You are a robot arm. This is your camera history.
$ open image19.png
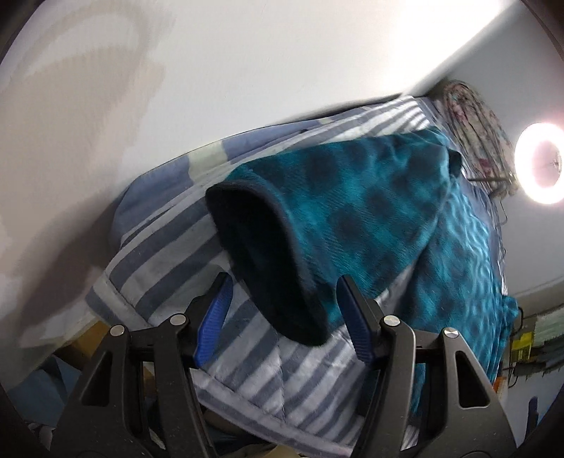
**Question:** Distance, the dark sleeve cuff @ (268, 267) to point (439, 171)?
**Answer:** 26.5 centimetres.

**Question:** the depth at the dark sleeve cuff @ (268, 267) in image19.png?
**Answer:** 12.1 centimetres.

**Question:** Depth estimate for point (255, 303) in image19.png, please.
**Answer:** 12.1 centimetres.

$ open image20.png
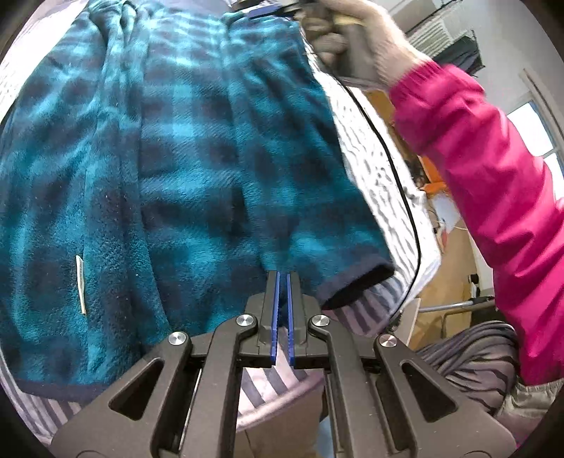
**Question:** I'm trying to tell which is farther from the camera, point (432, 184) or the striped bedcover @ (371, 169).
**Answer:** Point (432, 184).

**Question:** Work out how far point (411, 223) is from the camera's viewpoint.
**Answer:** 33.5 centimetres.

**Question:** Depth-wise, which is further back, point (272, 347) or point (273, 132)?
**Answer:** Point (273, 132).

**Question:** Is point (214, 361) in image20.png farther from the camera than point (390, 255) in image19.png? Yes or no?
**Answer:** No.

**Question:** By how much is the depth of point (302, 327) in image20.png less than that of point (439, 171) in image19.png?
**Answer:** 15.2 centimetres.

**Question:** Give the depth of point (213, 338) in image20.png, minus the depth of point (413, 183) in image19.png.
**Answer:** -14.1 centimetres.

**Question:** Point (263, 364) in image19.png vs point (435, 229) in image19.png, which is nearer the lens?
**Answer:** Point (263, 364) in image19.png.

